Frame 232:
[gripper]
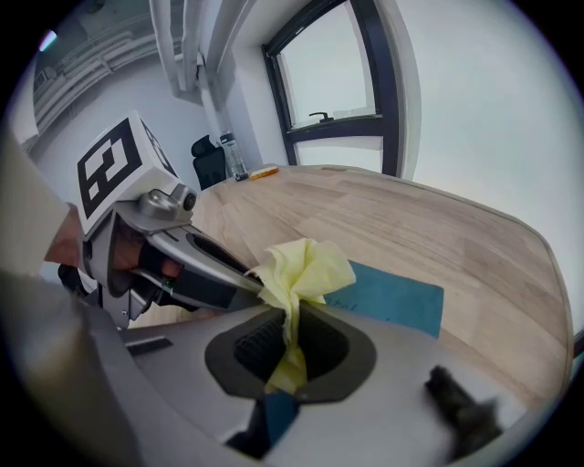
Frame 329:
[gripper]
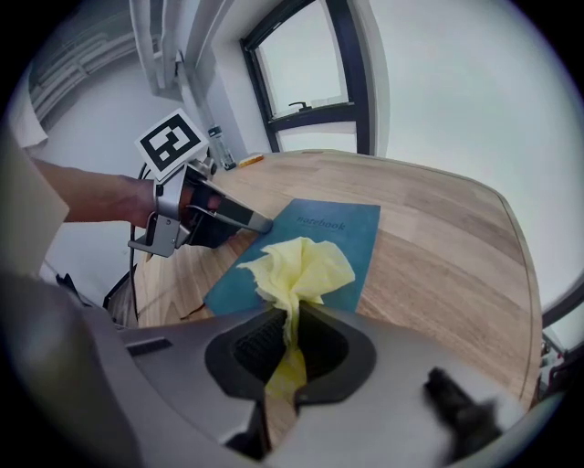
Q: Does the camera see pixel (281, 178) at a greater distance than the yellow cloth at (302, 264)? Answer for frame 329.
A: Yes
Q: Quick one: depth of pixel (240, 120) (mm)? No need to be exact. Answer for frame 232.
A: Approximately 1041 mm
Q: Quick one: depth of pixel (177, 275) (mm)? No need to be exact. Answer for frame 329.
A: Approximately 186 mm
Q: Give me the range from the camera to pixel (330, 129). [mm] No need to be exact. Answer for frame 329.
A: Approximately 759 mm
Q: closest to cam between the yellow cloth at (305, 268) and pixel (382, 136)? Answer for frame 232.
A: The yellow cloth at (305, 268)
